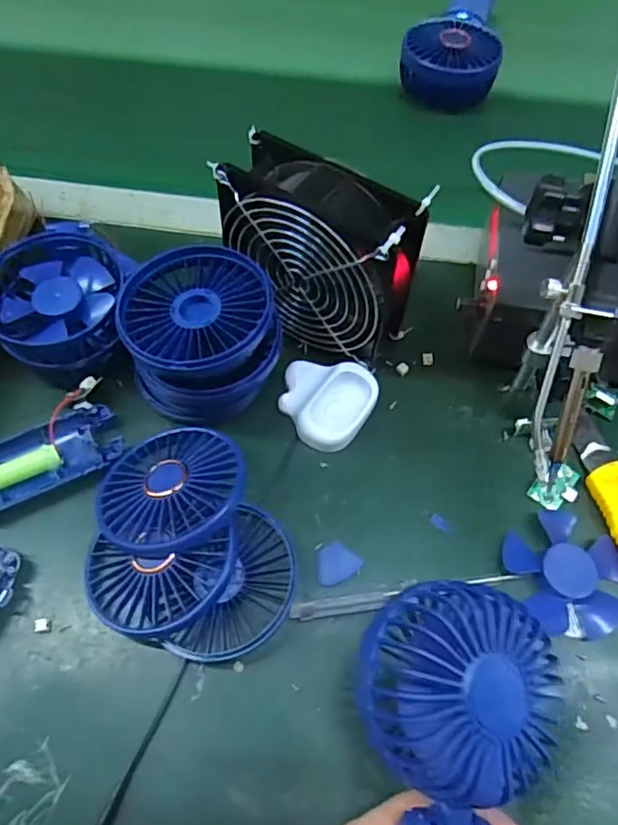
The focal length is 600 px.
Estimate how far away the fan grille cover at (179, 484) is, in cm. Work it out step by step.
Endpoints: (97, 492), (244, 492)
Real size ~ 8.5 cm
Apparent size = 244 - 97 = 147 px
Distance = focal length * real size / apparent size = 600 * 8.5 / 147 = 34.7 cm
